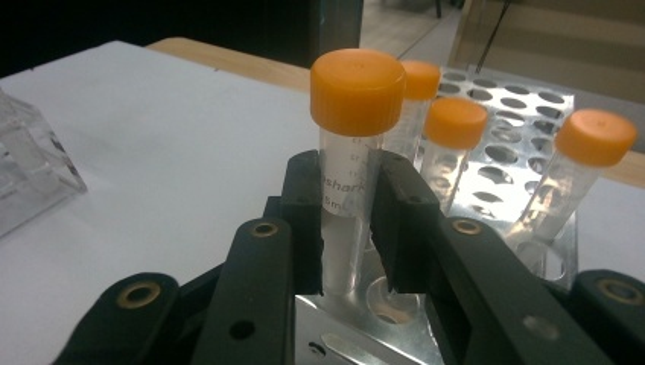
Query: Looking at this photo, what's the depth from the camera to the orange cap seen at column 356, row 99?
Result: 0.06 meters, roughly.
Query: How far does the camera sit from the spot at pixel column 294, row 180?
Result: The depth is 0.08 meters.
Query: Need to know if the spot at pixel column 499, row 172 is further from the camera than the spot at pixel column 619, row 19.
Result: nope
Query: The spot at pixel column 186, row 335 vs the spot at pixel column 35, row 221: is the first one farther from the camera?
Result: nope
